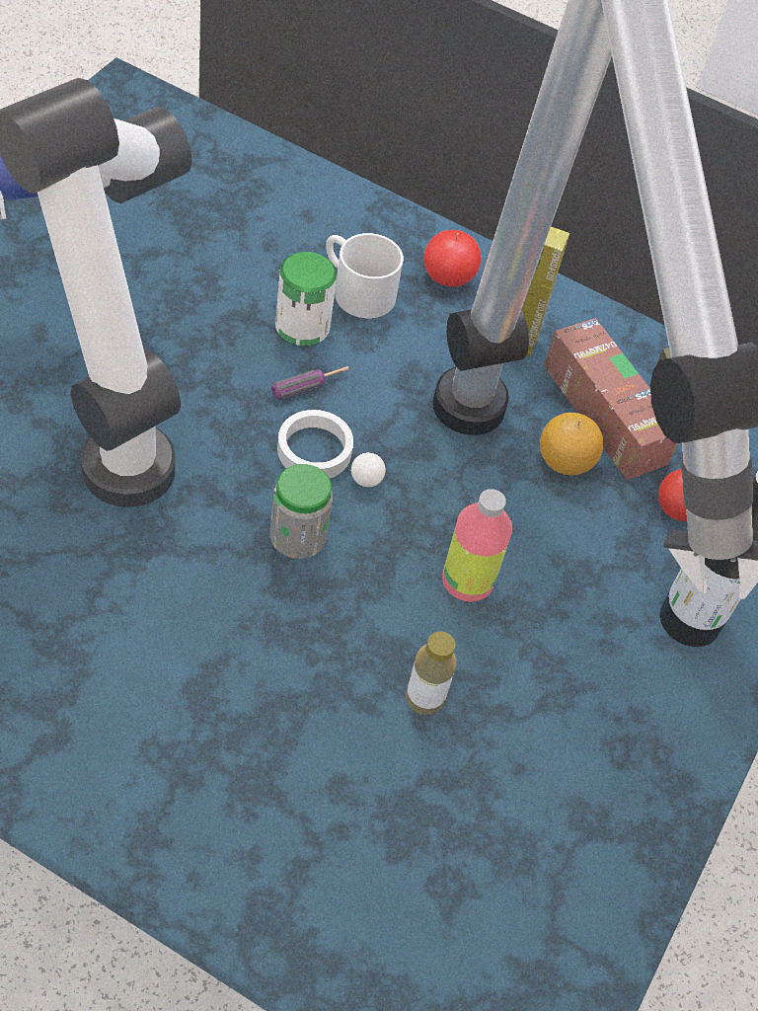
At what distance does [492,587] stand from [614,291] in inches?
32.96

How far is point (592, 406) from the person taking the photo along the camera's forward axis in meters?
1.85

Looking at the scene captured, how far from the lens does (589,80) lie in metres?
1.37

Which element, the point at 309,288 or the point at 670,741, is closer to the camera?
the point at 670,741

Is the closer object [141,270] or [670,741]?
[670,741]

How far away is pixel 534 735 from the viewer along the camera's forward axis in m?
1.59

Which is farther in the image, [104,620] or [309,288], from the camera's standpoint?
[309,288]

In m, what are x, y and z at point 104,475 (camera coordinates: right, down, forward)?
(-0.330, -0.036, 1.693)

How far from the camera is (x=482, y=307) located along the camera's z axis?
5.520 ft

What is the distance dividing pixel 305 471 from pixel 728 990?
1120mm

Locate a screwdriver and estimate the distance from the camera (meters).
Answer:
(301,383), 1.834 meters

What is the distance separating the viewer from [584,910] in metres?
1.48

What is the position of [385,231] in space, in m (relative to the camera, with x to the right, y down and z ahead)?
(0.009, -0.398, 2.049)

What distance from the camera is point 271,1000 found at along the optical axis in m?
1.39

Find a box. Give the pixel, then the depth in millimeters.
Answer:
(609, 396), 1814 millimeters

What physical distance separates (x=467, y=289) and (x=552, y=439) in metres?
0.33

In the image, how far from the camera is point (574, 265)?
2.35m

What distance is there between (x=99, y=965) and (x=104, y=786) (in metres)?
0.69

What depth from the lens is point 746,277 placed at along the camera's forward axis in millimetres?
2187
